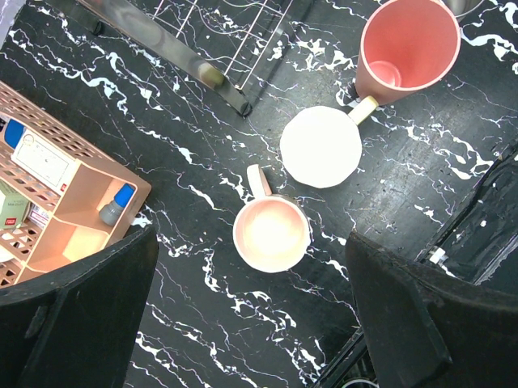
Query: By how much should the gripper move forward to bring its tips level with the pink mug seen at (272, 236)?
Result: Approx. 6.5 in.
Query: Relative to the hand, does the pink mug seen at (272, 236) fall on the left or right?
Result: Right.
